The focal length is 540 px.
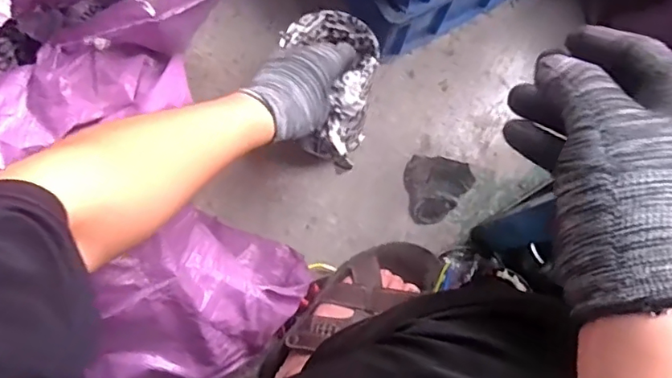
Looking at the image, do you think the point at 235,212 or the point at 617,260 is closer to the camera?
the point at 617,260

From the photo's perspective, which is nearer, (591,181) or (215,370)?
(591,181)

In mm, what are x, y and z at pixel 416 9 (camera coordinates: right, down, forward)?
(106, -236, 718)

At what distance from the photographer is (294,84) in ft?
1.831

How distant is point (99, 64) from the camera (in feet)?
1.724

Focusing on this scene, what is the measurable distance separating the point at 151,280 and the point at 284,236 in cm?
27.9

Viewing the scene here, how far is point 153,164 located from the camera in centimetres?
42.4

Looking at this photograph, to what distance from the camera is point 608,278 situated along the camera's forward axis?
0.237 m

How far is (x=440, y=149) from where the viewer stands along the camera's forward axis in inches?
32.66

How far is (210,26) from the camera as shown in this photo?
85.8 cm

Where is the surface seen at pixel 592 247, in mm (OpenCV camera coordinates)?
(113, 26, 244)

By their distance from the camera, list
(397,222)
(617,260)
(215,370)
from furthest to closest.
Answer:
(397,222), (215,370), (617,260)

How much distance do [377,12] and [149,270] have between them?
44.2 centimetres

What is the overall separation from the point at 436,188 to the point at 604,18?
0.372 metres

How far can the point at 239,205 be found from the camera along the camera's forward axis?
827 mm

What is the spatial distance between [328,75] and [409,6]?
0.205 metres

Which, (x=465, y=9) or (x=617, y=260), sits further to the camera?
(x=465, y=9)

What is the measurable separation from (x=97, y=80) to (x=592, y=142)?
1.511ft

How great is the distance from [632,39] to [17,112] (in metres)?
0.521

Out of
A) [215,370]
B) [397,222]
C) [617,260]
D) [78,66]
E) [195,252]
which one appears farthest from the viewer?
[397,222]

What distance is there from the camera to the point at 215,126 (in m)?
0.478

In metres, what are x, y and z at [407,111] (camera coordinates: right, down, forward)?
(0.108, -0.119, 0.835)

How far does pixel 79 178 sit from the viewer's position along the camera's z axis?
366 millimetres
